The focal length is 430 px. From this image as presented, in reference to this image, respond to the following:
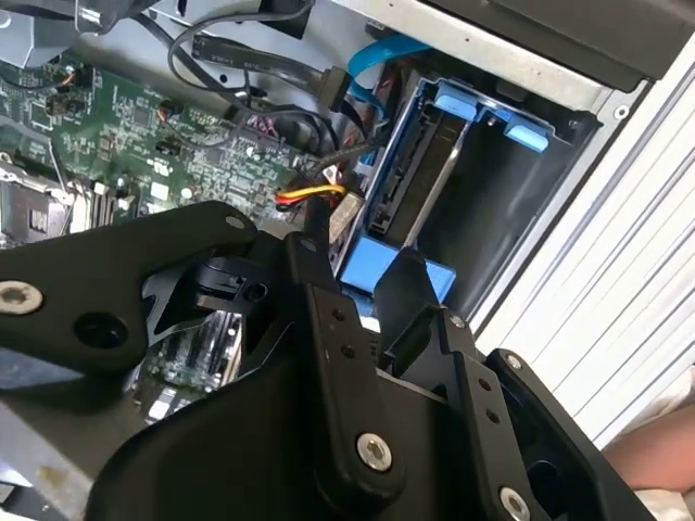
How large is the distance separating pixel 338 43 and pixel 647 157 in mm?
255

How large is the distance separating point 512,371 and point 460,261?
0.141m

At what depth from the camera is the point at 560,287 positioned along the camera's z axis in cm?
37.8

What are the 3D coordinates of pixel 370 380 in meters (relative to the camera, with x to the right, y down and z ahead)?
(0.005, 0.022, 0.079)

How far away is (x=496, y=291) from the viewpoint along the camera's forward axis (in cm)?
19.6

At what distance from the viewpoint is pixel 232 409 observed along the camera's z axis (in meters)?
0.069

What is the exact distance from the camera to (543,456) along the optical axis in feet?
0.310

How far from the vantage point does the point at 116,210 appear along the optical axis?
1.095ft

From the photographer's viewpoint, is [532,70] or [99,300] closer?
[99,300]

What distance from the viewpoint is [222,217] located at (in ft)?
0.359

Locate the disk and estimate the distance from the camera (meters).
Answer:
[419,179], 0.190 meters

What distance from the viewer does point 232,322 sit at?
1.289 feet

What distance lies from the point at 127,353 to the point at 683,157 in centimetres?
38.9

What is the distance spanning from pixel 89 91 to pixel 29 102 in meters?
0.050

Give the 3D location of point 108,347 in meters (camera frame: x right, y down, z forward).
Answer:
(-0.040, 0.015, 0.072)

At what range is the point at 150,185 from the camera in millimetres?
346

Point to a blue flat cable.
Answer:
(375, 54)

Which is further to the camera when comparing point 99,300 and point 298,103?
point 298,103
